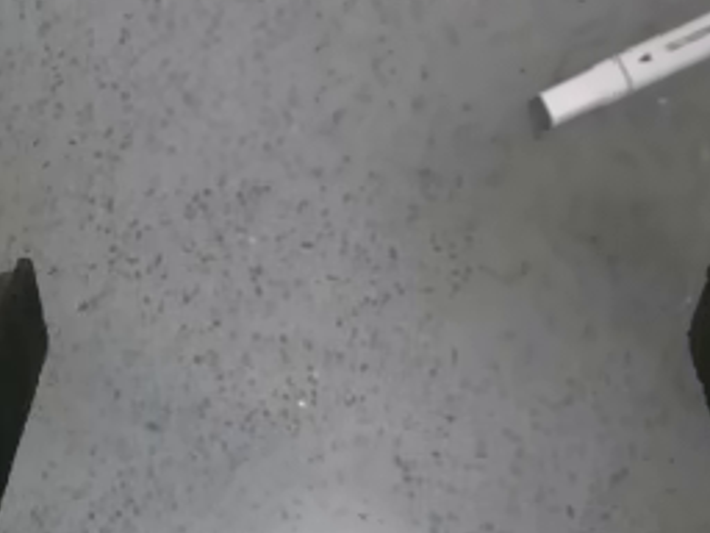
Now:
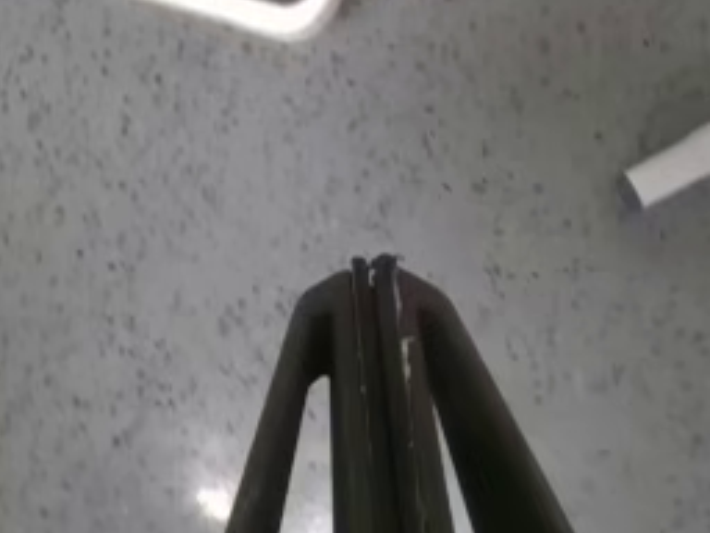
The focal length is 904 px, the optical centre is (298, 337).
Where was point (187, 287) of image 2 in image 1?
[161, 175]
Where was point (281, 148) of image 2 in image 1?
[254, 63]
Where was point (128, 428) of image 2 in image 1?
[97, 295]
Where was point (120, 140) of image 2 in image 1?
[117, 48]
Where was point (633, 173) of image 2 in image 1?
[546, 94]
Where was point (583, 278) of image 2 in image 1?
[500, 186]
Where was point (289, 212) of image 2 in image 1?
[256, 116]
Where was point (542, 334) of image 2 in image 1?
[462, 231]
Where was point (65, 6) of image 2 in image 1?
out of view
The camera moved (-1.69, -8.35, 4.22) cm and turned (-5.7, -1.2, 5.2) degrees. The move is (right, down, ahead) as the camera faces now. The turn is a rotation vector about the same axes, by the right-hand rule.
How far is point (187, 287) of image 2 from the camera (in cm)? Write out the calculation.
Same point in image 1: (161, 175)
Lens distortion: small
Corrected for the turn = (161, 175) rotated by (5.7, 1.2, -5.2) degrees = (159, 94)
Parallax in y = 94 - 287 = -193 px
Pixels from centre = 94 - 337 = -243 px
Depth = (focal length · move down - pixels from centre · move ahead) / parallax = (904 · (-8.35) - (-243) · 4.22) / (-193) = (-7548.4 - (-1025.46)) / (-193) = -6522.94 / (-193) = 33.8 cm
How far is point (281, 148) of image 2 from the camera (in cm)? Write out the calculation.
Same point in image 1: (254, 63)
Lens distortion: small
Corrected for the turn = (254, 63) rotated by (5.7, 1.2, -5.2) degrees = (242, -34)
Parallax in y = -34 - 148 = -182 px
Pixels from centre = -34 - 337 = -371 px
Depth = (focal length · move down - pixels from centre · move ahead) / parallax = (904 · (-8.35) - (-371) · 4.22) / (-182) = (-7548.4 - (-1565.62)) / (-182) = -5982.78 / (-182) = 32.9 cm
